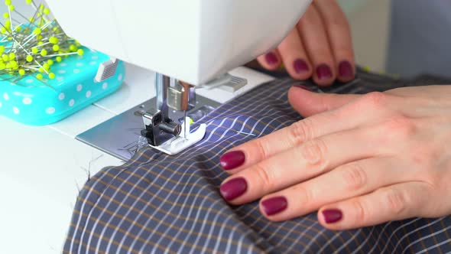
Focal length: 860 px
Question: Which object has the greater depth, pixel <209, 19> or the presser foot?
Answer: The presser foot.

Question: what is distance of pixel <437, 131> to the camera
I need it in mm.
Answer: About 430 mm.

Question: Tell me how far into the scene pixel <190, 48> sits, measured from the camera. I need it in mm.
Answer: About 383 mm.

Question: Taking depth into account, what's the distance between pixel <237, 206> and the presser foot @ <182, 139>, in mm?
Answer: About 66 mm.

Question: Length of the straight line joining pixel <190, 48> and pixel <437, 131>, in mm?
Answer: About 136 mm.

Question: From where this photo was taken, how far away is pixel <237, 206>, in mm?
Answer: About 399 mm.

